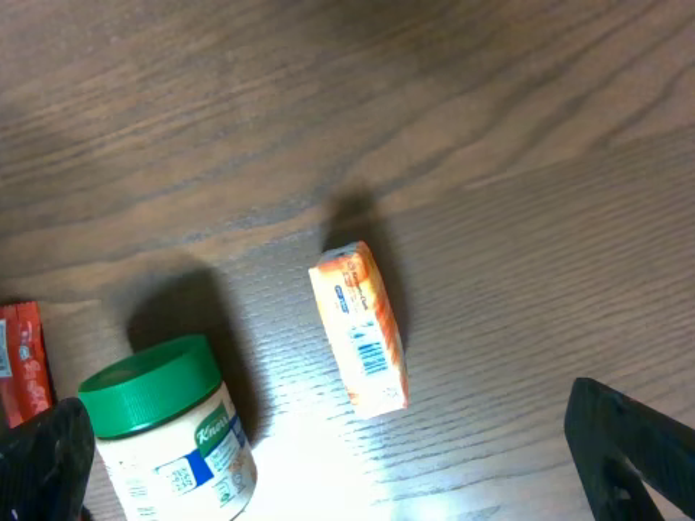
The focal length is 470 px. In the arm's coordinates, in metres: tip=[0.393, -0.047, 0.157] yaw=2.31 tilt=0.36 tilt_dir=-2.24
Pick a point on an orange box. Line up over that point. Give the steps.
Orange box: pixel (361, 327)
Where the gripper would land: (333, 318)
Gap right in the image ≈ 0.012 m
Gap up in the image ≈ -0.004 m
Image right, in the arm's axes = (cos(yaw), sin(yaw)) = (cos(2.31), sin(2.31)) = (-0.674, 0.739)
Image up, in the arm's axes = (-sin(yaw), cos(yaw)) = (-0.739, -0.674)
Move = gap right × image right + gap up × image up = 0.012 × (-0.674, 0.739) + (-0.004) × (-0.739, -0.674) = (-0.005, 0.012) m
Goal = tip + move = (0.393, -0.047) + (-0.005, 0.012) = (0.388, -0.035) m
Length of the move = √((-0.005)² + 0.012²) = 0.013 m
Lined up before moving (within 0.02 m)? 0.013 < 0.02, so yes
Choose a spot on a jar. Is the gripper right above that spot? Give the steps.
Jar: pixel (171, 440)
Where the gripper would land: (333, 318)
Gap right in the image ≈ -0.072 m
Gap up in the image ≈ -0.055 m
Image right, in the arm's axes = (cos(yaw), sin(yaw)) = (cos(2.31), sin(2.31)) = (-0.674, 0.739)
Image up, in the arm's axes = (-sin(yaw), cos(yaw)) = (-0.739, -0.674)
Move = gap right × image right + gap up × image up = -0.072 × (-0.674, 0.739) + (-0.055) × (-0.739, -0.674) = (0.089, -0.016) m
Goal = tip + move = (0.393, -0.047) + (0.089, -0.016) = (0.482, -0.063) m
Length of the move = √(0.089² + (-0.016)²) = 0.090 m
Lined up (within 0.02 m)? 0.090 ≥ 0.02, so no
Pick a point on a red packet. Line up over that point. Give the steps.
Red packet: pixel (10, 323)
Where the gripper would land: (333, 318)
Gap right in the image ≈ -0.185 m
Gap up in the image ≈ -0.016 m
Image right, in the arm's axes = (cos(yaw), sin(yaw)) = (cos(2.31), sin(2.31)) = (-0.674, 0.739)
Image up, in the arm's axes = (-sin(yaw), cos(yaw)) = (-0.739, -0.674)
Move = gap right × image right + gap up × image up = -0.185 × (-0.674, 0.739) + (-0.016) × (-0.739, -0.674) = (0.137, -0.126) m
Goal = tip + move = (0.393, -0.047) + (0.137, -0.126) = (0.530, -0.173) m
Length of the move = √(0.137² + (-0.126)²) = 0.186 m
Lined up before moving (within 0.02 m)? 0.186 ≥ 0.02, so no
